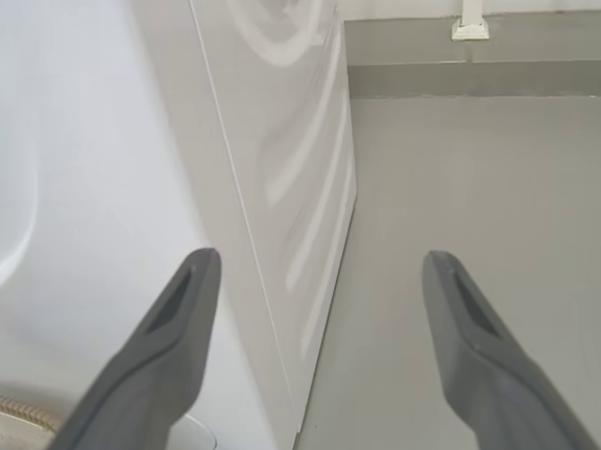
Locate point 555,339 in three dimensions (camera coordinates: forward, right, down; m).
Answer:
(0.554, 0.276, 0.124)

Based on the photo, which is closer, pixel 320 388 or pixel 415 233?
pixel 320 388

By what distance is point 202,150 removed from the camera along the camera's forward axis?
0.269 meters

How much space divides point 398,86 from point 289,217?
0.691 metres

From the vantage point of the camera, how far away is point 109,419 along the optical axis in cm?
6.9

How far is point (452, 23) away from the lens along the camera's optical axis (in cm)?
110.0

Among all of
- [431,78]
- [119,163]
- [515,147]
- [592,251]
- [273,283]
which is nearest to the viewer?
[119,163]

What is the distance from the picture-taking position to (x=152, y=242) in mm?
288

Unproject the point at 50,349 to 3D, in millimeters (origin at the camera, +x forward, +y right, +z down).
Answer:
(394, -192, 96)

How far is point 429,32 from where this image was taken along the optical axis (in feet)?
3.568

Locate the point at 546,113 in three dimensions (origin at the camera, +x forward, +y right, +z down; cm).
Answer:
(91.2, 43.8, -20.2)

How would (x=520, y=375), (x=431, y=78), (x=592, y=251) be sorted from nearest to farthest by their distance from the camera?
(x=520, y=375) → (x=592, y=251) → (x=431, y=78)

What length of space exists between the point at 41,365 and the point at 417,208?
532mm

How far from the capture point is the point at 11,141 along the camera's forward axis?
0.939 ft

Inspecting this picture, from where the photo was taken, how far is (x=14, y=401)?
422 millimetres

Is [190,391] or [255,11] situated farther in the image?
[255,11]

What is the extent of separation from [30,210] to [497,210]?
61.2 cm

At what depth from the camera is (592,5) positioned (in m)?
1.067

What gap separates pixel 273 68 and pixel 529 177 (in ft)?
1.793

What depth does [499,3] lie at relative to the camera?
1099mm

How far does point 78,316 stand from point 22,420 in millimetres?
140

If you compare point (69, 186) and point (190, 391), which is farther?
point (69, 186)

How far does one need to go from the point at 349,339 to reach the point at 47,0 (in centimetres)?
47.5
